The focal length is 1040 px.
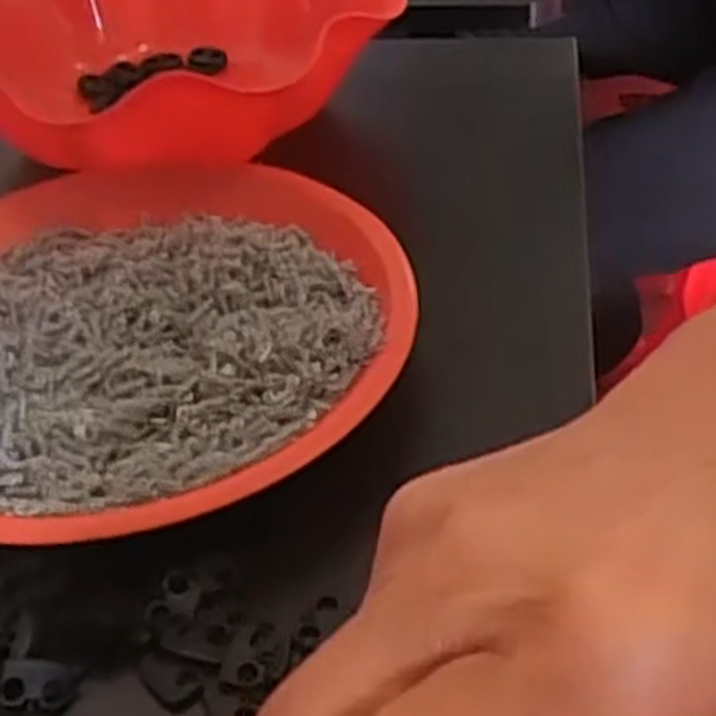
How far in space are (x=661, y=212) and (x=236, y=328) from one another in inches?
27.14

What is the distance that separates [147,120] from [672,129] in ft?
2.064

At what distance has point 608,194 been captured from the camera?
3.099 feet

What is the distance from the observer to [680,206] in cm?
94.1

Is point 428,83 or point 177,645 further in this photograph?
point 428,83

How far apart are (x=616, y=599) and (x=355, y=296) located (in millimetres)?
214

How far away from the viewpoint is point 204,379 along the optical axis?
0.335 m

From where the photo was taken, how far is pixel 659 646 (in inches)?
5.78

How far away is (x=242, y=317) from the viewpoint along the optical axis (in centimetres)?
34.9

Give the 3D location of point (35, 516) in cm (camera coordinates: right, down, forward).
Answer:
(-8.8, 4.3, 28.5)

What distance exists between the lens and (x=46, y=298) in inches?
14.75

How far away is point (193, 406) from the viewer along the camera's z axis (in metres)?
0.329

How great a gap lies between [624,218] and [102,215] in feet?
2.121

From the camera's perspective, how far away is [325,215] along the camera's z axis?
389 millimetres

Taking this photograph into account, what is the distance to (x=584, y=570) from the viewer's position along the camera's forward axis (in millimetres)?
152

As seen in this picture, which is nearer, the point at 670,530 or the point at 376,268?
the point at 670,530

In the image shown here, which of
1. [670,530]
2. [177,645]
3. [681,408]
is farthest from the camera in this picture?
[177,645]

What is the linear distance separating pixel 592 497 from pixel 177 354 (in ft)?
0.659

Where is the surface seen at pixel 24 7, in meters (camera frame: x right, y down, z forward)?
(-0.169, -0.178, 0.517)

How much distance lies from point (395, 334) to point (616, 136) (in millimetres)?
649

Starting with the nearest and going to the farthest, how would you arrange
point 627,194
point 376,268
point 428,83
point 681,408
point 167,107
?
point 681,408 < point 376,268 < point 167,107 < point 428,83 < point 627,194

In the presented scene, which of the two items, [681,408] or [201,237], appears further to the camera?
[201,237]

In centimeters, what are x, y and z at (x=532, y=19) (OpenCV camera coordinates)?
(10.3, -20.0, 60.9)
